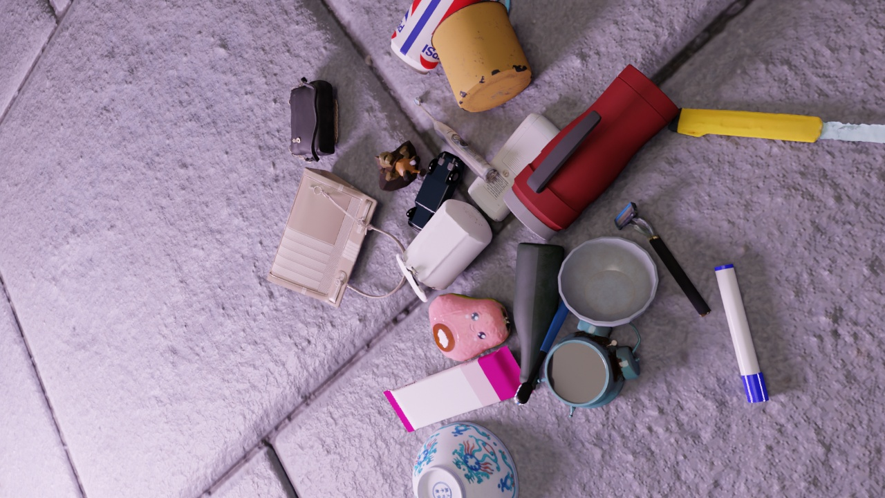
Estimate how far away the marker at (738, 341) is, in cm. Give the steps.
Edges: (722, 265), (758, 402)
Actual size parallel to the image plane: about 14.7 cm
Apparent size = sqrt((758 - 722)^2 + (402 - 265)^2) = 142 px
Focal length: about 630 px
Distance = focal length * actual size / apparent size = 630 * 14.7 / 142 = 65.2 cm
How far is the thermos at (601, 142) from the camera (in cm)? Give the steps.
Edges: (521, 222), (657, 86)
Actual size parallel to the image plane: about 21.2 cm
Apparent size = sqrt((657 - 521)^2 + (222 - 86)^2) = 192 px
Distance = focal length * actual size / apparent size = 630 * 21.2 / 192 = 69.6 cm
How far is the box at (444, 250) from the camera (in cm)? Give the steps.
Edges: (478, 210), (409, 284)
Actual size parallel to the image plane: about 12.8 cm
Apparent size = sqrt((478 - 409)^2 + (284 - 210)^2) = 101 px
Distance = focal length * actual size / apparent size = 630 * 12.8 / 101 = 79.8 cm
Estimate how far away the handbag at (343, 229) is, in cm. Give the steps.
Edges: (281, 237), (404, 280)
Actual size parallel to the image plane: about 18.7 cm
Apparent size = sqrt((404 - 281)^2 + (280 - 237)^2) = 130 px
Distance = focal length * actual size / apparent size = 630 * 18.7 / 130 = 90.6 cm
